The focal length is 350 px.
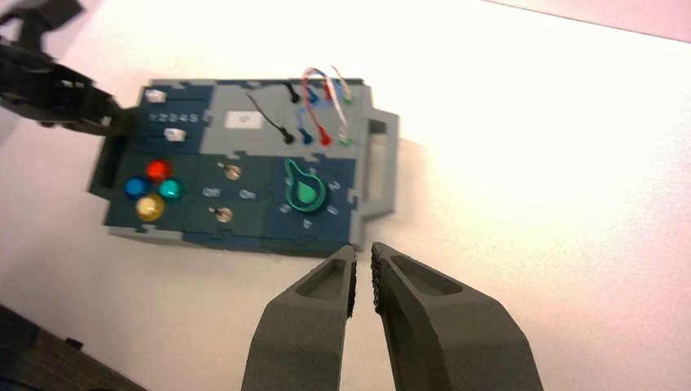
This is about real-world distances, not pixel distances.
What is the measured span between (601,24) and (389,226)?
0.429m

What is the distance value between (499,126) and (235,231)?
0.372 metres

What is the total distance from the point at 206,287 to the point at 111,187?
0.577 feet

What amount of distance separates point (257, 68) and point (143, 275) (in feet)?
1.172

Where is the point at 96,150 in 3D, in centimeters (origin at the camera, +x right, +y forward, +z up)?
(-40.2, 55.9, 7.1)

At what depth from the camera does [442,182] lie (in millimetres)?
464

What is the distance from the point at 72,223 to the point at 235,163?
317 mm

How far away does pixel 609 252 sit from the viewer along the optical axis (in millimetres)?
410

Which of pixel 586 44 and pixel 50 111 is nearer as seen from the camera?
pixel 50 111

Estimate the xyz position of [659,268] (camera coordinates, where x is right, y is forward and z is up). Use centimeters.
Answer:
(36.5, 39.7, -8.7)

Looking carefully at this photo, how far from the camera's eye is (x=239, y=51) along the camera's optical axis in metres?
0.575

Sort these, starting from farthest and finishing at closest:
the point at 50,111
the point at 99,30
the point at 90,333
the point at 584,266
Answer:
the point at 99,30 > the point at 90,333 > the point at 584,266 > the point at 50,111

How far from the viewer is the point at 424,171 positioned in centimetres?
47.1

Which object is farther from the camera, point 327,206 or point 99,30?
point 99,30

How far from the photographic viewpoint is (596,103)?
465mm

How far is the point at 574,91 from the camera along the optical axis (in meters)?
0.474

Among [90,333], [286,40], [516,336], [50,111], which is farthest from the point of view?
[286,40]

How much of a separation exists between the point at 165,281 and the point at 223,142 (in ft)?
0.710

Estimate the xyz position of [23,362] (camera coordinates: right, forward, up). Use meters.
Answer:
(-1.107, 1.192, -0.586)

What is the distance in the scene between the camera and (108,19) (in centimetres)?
64.6

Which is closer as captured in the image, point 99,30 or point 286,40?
point 286,40

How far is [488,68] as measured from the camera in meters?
0.503

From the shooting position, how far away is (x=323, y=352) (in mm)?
69
